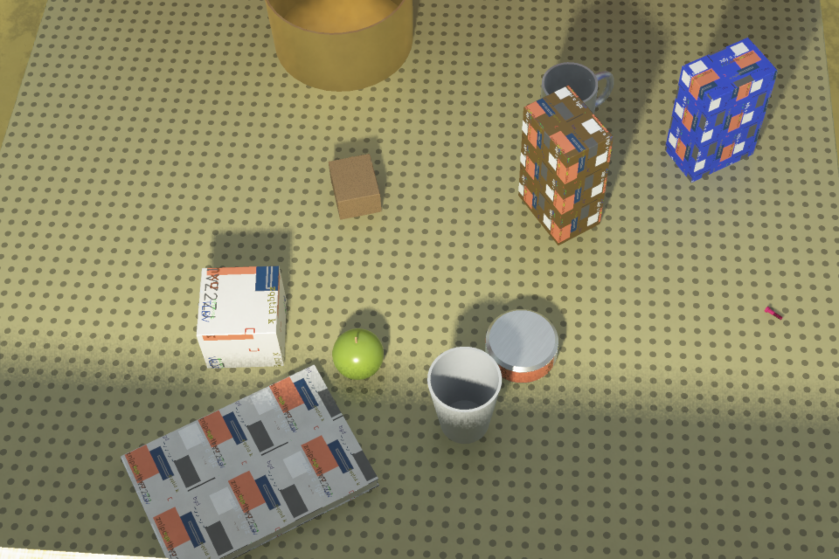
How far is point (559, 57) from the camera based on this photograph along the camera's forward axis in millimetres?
1815

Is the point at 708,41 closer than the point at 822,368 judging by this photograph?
No

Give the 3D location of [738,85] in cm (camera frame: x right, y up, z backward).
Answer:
(38.0, 23.1, -156.6)

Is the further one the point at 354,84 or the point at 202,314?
the point at 354,84

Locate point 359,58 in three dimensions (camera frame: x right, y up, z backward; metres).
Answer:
(-0.079, 0.293, -1.740)

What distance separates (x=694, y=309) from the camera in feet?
5.22

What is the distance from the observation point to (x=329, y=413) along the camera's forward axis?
4.958ft

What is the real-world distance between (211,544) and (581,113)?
25.33 inches

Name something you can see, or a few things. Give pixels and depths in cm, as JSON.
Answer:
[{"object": "cup", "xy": [464, 389], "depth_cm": 151.4}, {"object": "book", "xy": [250, 471], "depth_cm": 147.5}]

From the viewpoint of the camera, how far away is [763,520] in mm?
1446

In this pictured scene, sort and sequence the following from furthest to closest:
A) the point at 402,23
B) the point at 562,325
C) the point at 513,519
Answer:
the point at 402,23
the point at 562,325
the point at 513,519

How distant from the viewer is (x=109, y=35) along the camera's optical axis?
1.86 m

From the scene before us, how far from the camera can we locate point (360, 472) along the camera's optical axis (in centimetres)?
147.0

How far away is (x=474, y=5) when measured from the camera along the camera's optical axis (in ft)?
6.14

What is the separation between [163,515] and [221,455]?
0.303 ft

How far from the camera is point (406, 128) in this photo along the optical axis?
175.5 cm

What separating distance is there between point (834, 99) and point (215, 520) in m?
1.78

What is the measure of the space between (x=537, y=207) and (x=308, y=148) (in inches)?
12.59
